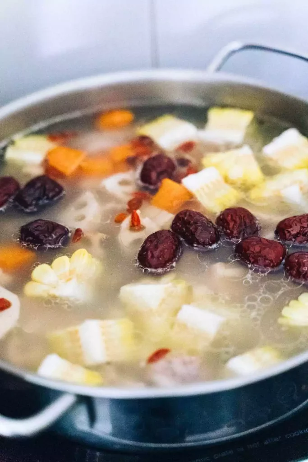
the red date at <261, 252> - width:
0.018 metres
the orange carrot chunk at <171, 196> width:
0.024 metres
approx. length of the dried jujube at <43, 234>:
0.031 metres
gripper opening for the dried jujube at <43, 234>:
0.018 metres
